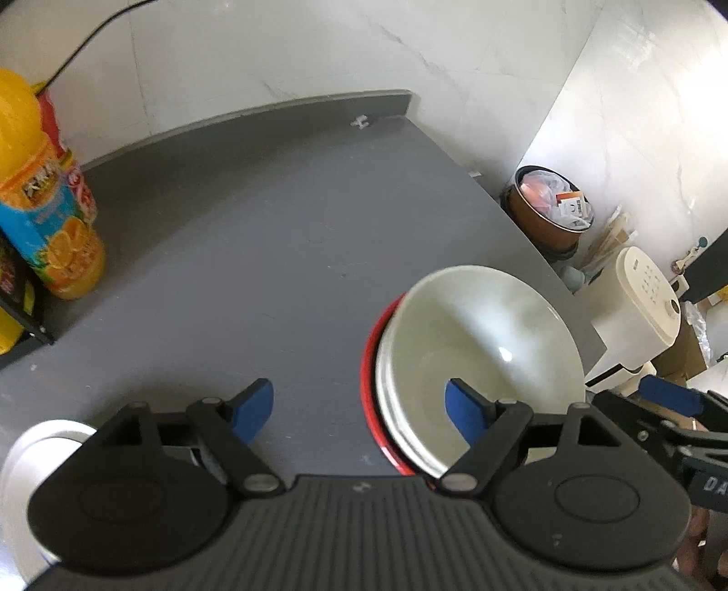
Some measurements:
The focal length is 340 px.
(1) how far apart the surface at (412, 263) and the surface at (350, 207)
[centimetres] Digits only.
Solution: 10.4
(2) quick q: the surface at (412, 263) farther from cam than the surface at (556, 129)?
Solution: No.
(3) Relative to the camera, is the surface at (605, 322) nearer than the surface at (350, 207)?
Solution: No.
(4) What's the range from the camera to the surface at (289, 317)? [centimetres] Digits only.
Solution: 31.5
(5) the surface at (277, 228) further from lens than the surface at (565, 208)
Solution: No.
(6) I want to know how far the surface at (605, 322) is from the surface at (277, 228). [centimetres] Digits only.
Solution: 57.2
